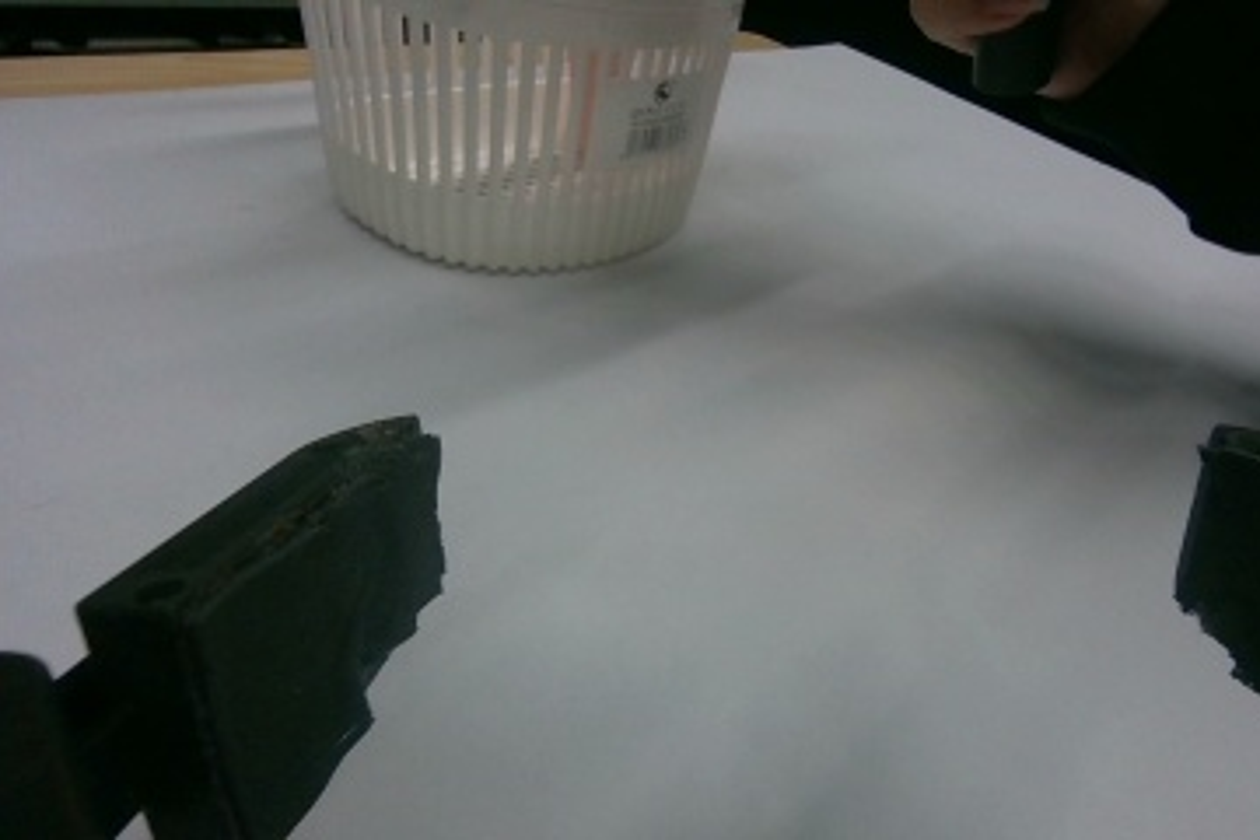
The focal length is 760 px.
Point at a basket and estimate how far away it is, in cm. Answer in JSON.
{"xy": [519, 141], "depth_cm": 24.0}
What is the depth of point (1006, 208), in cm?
45.1
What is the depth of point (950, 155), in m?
0.499
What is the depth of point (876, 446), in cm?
25.2
